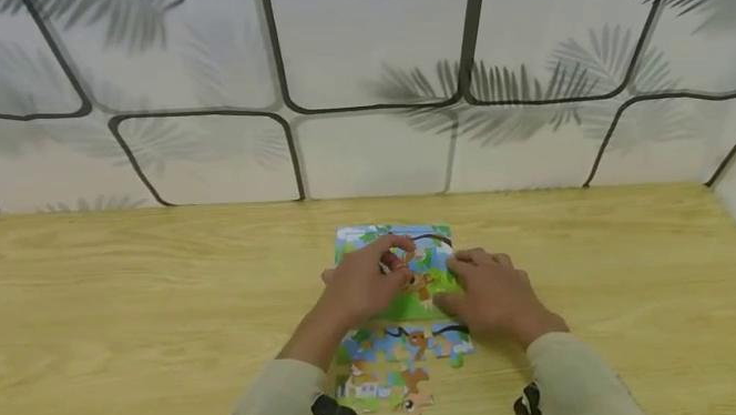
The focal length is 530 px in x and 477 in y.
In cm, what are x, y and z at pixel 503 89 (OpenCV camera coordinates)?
(15.0, -14.4, 57.0)

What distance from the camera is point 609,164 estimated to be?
702 mm

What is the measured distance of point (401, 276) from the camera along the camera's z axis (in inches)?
22.29

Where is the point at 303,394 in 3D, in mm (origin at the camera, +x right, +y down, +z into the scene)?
(-51, 169, 457)

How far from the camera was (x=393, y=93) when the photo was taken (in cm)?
57.2

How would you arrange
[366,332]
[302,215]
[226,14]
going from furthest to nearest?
[302,215], [366,332], [226,14]

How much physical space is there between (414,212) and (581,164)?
0.775ft

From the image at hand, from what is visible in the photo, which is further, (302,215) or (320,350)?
(302,215)

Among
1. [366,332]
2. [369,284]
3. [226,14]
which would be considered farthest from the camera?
[366,332]

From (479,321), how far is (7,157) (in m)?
0.56

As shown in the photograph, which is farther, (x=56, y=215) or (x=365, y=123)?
(x=56, y=215)

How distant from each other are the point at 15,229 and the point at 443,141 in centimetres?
55.2

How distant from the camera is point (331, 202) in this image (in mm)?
740

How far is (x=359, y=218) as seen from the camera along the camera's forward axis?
0.71 meters

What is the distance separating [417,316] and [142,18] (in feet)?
1.42

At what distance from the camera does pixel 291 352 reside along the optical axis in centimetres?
48.1

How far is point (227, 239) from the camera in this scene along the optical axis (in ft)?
2.29

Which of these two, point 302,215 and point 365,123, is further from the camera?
point 302,215

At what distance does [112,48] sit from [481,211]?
473 millimetres

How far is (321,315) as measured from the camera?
0.50 m

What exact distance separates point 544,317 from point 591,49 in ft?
1.03

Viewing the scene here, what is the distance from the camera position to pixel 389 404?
54.7 centimetres

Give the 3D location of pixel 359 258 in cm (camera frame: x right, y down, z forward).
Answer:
(-0.8, 5.8, 56.5)
